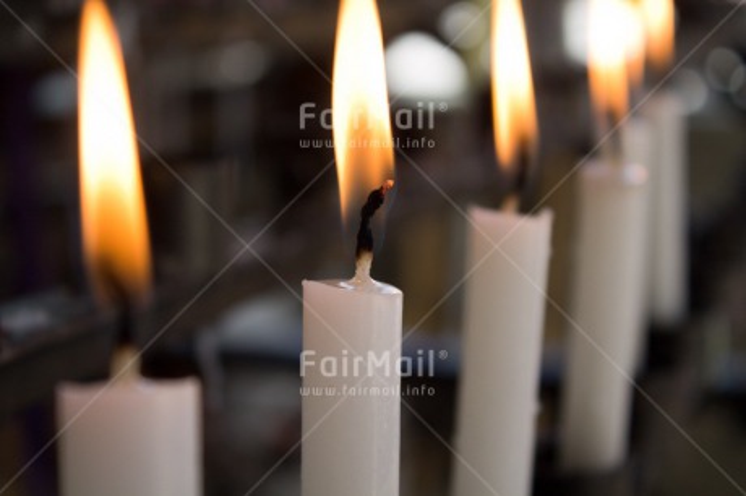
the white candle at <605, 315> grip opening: 2.1 cm
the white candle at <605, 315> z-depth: 55.1 cm
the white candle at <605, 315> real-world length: 9.5 cm
